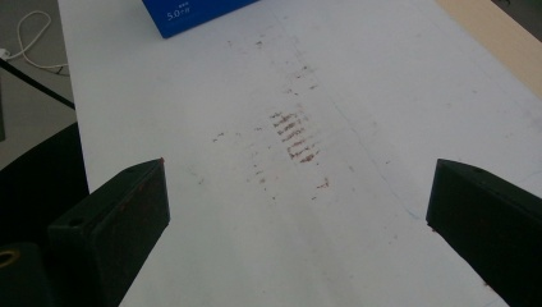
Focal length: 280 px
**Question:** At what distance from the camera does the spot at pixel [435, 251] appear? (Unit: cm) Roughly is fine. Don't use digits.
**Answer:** twenty-six centimetres

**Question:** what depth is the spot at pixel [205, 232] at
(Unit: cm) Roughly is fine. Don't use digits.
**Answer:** twenty-nine centimetres

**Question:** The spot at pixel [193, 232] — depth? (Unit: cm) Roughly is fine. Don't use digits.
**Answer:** twenty-nine centimetres

